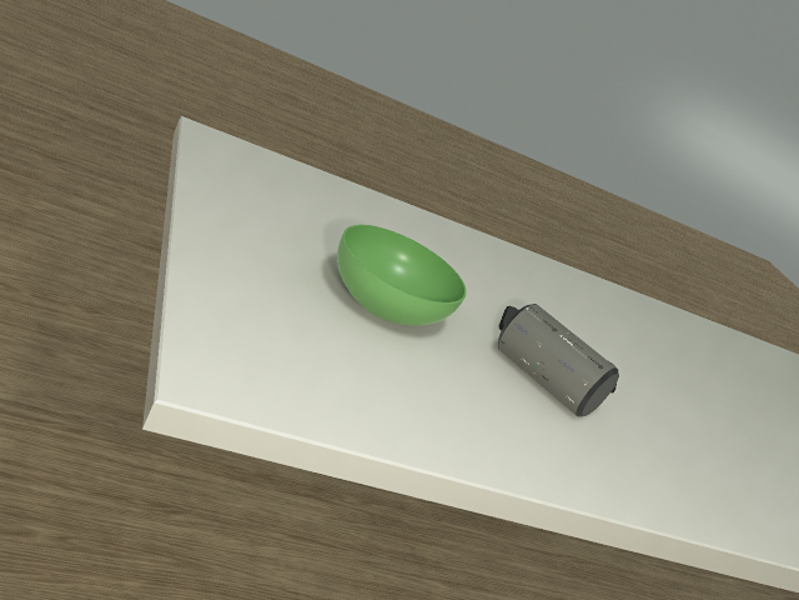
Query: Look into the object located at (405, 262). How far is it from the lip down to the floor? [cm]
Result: Roughly 5.1 centimeters
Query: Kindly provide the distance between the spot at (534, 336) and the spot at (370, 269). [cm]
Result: Roughly 19.6 centimeters
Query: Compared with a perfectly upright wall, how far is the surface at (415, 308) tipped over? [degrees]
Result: Roughly 10°
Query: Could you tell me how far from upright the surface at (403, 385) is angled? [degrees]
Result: Roughly 90°
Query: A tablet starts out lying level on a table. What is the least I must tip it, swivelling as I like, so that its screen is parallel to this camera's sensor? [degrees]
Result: Roughly 66°
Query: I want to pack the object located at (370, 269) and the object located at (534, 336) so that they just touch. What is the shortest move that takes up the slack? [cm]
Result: Roughly 5.8 centimeters
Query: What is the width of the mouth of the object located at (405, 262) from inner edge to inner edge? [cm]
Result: Roughly 14.0 centimeters
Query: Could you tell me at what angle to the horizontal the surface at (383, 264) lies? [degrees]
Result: Roughly 48°
